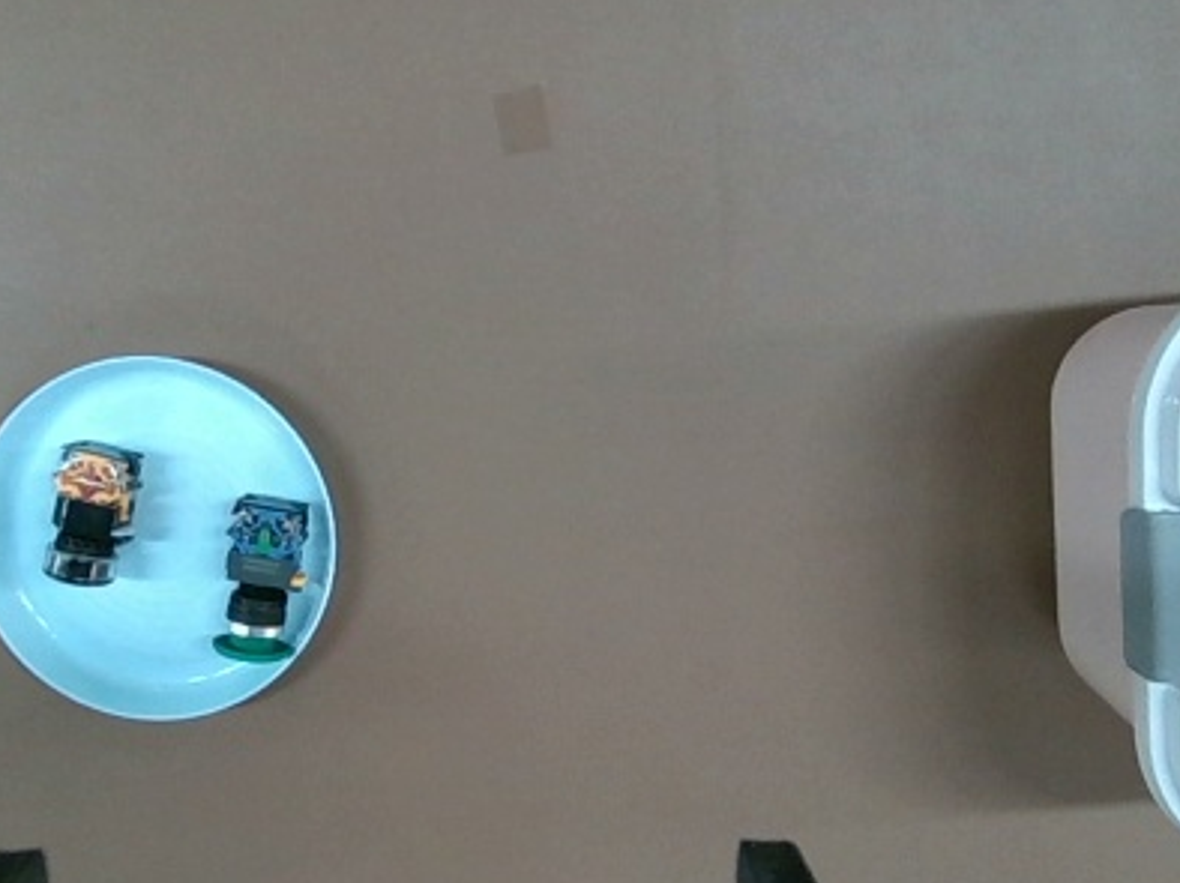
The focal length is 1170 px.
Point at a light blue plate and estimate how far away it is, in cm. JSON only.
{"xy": [121, 648], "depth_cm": 59.2}
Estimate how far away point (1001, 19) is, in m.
0.545
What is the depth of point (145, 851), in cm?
61.1
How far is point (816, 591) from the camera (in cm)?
58.1
